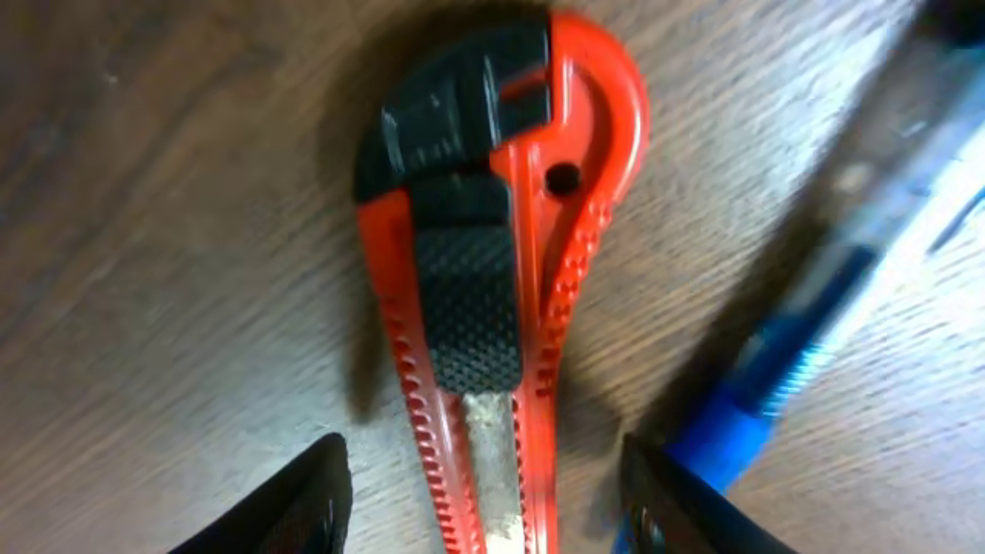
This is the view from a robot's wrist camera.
Q1. Does a push to the left in the image carry the knife seen at <493, 263> away from or toward the pen seen at <801, 354>?
A1. away from

Q2. If the photo is cropped starting at the upper edge, would the knife seen at <493, 263> be removed before the pen seen at <801, 354>?
A2. yes

Q3. To line the knife seen at <493, 263> up horizontally with the pen seen at <801, 354> in the image, which way should it slide, right or left?
A3. right

